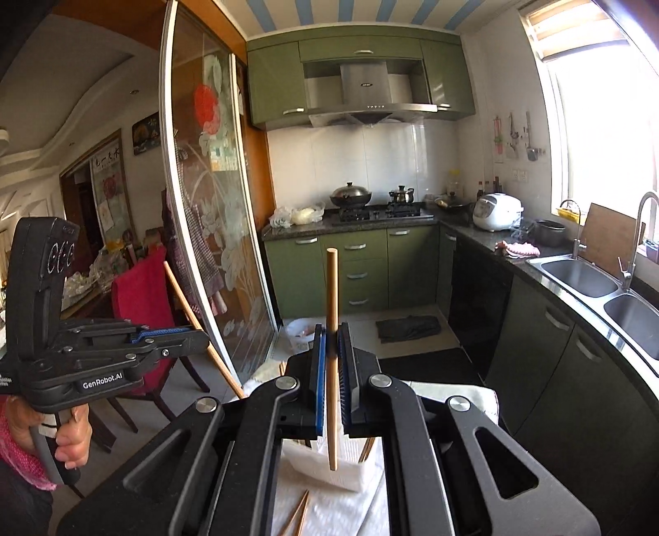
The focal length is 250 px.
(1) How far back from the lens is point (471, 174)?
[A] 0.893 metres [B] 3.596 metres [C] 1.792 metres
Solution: [C]
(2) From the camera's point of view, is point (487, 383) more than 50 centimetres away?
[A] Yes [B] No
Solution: [A]
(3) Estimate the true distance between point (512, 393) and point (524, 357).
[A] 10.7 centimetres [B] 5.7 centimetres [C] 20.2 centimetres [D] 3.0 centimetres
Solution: [C]
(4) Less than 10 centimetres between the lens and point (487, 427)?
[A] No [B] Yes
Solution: [B]
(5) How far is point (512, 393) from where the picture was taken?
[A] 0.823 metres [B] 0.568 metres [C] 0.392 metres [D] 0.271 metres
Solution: [A]
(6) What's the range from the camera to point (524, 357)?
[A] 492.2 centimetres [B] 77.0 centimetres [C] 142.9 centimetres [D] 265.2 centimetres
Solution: [B]
